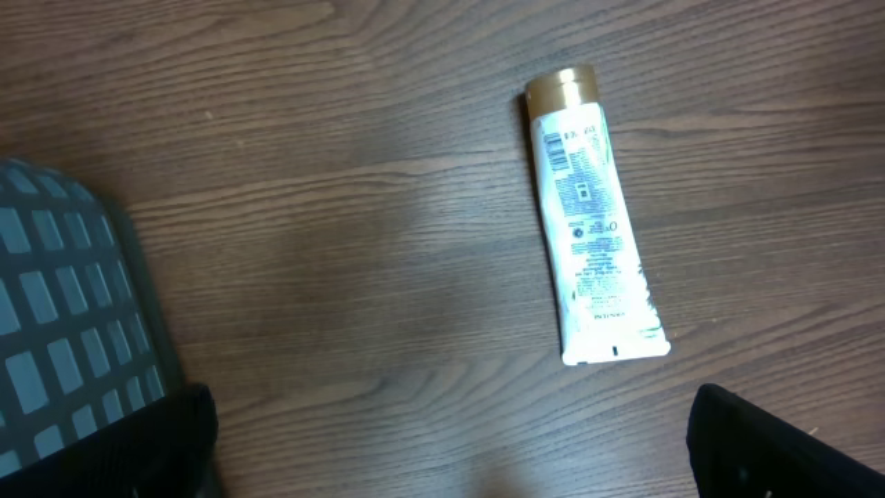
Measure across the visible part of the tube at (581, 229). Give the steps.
Actual size ≈ 20.8 cm
Opposite edges: (539, 77), (618, 359)
Size in the image = √((618 − 539)² + (359 − 77)²) = 293 px
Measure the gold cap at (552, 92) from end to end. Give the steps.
Actual size ≈ 4.6 cm
Opposite edges: (527, 100), (595, 80)
Size in the image = √((595 − 527)² + (100 − 80)²) = 71 px
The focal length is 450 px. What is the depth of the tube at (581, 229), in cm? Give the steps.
Depth = focal length × actual size ÷ size in the image = 450 × 20.8 ÷ 293 = 31.9 cm
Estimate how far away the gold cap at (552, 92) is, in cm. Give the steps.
Depth = focal length × actual size ÷ size in the image = 450 × 4.6 ÷ 71 = 29.2 cm
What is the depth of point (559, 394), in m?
0.355
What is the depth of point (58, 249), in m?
0.233
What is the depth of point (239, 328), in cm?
34.4
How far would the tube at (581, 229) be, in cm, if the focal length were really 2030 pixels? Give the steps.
Depth = focal length × actual size ÷ size in the image = 2030 × 20.8 ÷ 293 = 144.1 cm
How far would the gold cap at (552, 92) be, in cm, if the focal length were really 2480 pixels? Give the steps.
Depth = focal length × actual size ÷ size in the image = 2480 × 4.6 ÷ 71 = 160.7 cm
